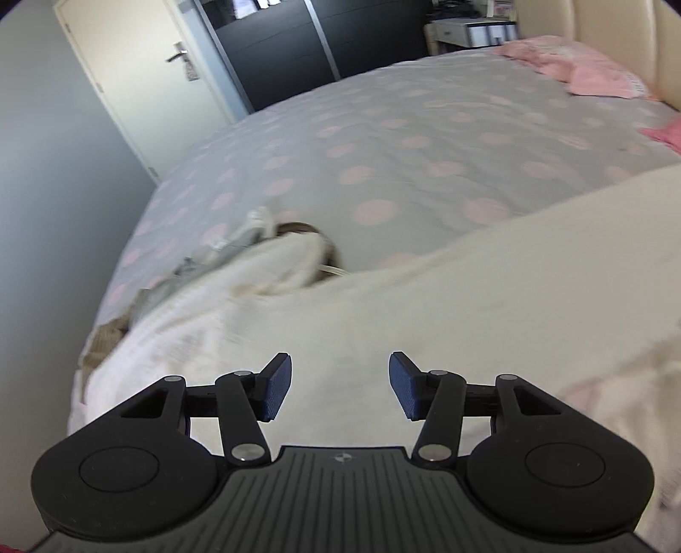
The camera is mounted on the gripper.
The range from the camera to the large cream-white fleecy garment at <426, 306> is 38.3 centimeters.
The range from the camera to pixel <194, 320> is 33.7 centimeters.
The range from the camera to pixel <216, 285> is 35.8 centimeters.
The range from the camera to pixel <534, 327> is 32.0 centimeters.
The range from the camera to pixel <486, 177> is 51.6 centimeters.
